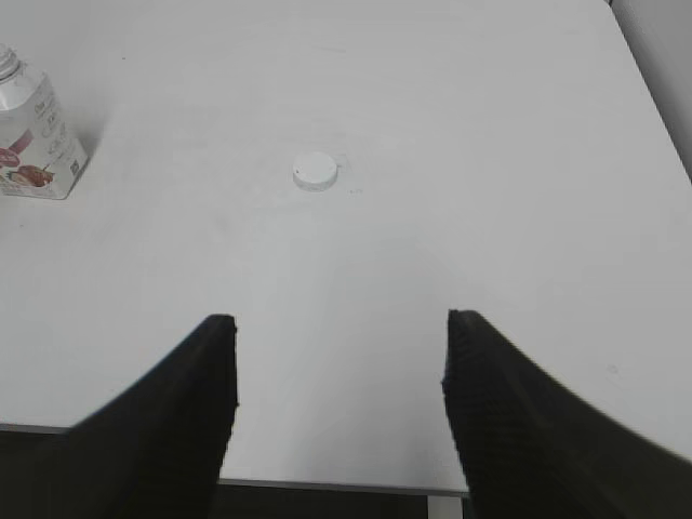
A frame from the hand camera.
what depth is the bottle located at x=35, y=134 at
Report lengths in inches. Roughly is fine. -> That's 16 in.
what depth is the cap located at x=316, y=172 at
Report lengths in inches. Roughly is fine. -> That's 18 in.
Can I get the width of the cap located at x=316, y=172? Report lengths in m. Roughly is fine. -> Looks like 0.04 m.
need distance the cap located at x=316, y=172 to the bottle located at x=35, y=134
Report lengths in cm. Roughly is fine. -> Somewhere around 21 cm.
